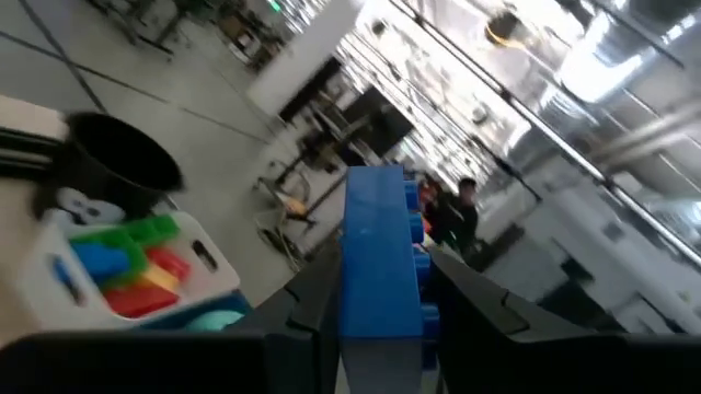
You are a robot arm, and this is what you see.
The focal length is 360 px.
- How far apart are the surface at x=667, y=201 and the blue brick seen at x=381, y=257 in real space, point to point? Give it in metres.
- 4.79 m
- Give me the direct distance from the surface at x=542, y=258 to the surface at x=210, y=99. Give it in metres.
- 4.55 m
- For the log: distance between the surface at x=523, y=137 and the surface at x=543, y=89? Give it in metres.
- 0.66 m
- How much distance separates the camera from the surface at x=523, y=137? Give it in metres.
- 4.34 m
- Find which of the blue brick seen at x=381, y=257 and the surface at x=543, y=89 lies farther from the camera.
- the surface at x=543, y=89
